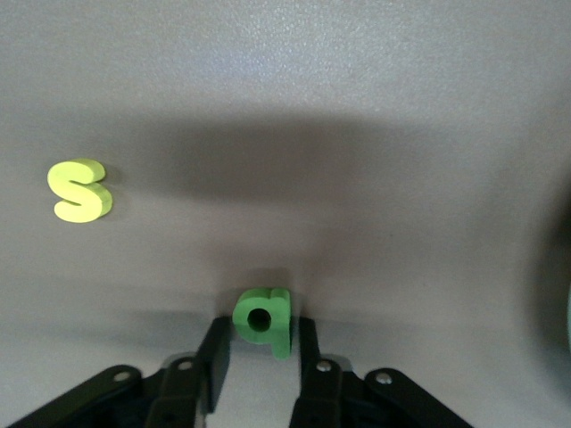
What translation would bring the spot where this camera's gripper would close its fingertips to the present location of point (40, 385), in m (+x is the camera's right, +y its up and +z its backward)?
(-0.114, -0.026, -0.009)

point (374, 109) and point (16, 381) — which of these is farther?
point (16, 381)

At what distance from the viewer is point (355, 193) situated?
13.6 centimetres

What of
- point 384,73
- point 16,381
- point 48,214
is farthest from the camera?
point 16,381

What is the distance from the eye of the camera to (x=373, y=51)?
120mm

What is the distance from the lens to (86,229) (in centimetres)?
14.5

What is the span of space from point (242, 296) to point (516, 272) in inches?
4.53

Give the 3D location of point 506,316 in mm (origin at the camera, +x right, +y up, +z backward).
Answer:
(95, -44, -149)

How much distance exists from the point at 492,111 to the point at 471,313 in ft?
0.279

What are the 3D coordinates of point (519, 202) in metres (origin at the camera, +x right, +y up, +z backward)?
(0.091, 0.005, -0.134)

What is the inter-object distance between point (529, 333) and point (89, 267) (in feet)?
0.643

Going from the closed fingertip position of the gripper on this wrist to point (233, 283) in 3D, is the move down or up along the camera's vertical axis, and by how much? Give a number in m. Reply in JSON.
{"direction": "up", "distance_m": 0.030}

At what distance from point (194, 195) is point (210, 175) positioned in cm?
1.1

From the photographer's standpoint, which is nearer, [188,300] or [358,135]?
[358,135]

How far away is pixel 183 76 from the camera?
0.409 feet

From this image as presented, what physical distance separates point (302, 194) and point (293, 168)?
0.036ft

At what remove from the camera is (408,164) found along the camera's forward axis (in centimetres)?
13.1

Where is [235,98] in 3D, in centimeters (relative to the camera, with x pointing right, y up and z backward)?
(-1.9, 4.3, -12.6)

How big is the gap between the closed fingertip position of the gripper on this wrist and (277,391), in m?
0.028

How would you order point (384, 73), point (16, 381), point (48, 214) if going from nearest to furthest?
point (384, 73) → point (48, 214) → point (16, 381)

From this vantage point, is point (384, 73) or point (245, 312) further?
point (245, 312)

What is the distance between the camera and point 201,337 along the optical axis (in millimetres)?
160

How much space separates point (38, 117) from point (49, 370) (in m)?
0.123

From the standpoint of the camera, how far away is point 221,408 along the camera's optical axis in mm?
173

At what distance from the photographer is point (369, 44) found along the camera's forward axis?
4.68 inches

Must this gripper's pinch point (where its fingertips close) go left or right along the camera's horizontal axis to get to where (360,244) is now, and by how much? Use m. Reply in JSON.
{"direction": "right", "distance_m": 0.041}

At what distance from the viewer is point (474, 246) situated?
0.140 meters
